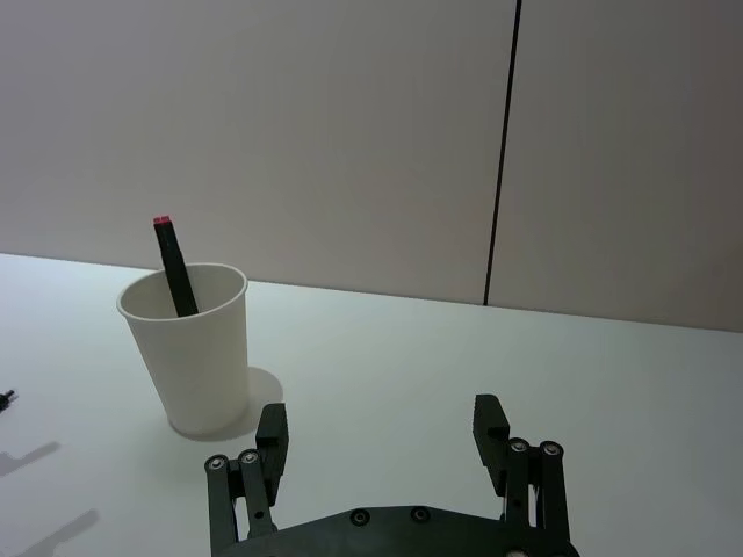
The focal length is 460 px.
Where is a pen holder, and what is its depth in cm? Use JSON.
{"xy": [196, 348], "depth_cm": 30.8}
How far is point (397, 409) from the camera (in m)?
0.380
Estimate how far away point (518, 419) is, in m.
0.368
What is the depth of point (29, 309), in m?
0.537
